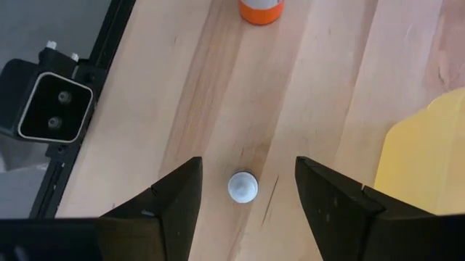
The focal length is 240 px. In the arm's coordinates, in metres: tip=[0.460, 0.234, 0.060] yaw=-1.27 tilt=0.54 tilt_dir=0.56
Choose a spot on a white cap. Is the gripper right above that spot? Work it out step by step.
White cap: pixel (243, 184)
Where the gripper would land: (259, 169)
Error right in the picture ≈ -0.008 m
Error up in the picture ≈ -0.008 m
Picture right, in the arm's axes = (cos(yaw), sin(yaw)) = (cos(-1.27), sin(-1.27)) = (0.296, -0.955)
Picture up, in the arm's axes = (-sin(yaw), cos(yaw)) = (0.955, 0.296)
Move = error right × picture right + error up × picture up = -0.008 × (0.296, -0.955) + (-0.008) × (0.955, 0.296) = (-0.010, 0.005) m
New position = tip + move = (0.460, 0.234) + (-0.010, 0.005) = (0.450, 0.239) m
Distance to move = √((-0.010)² + 0.005²) = 0.011 m
Lined up (within 0.02 m)? 0.011 < 0.02, so yes
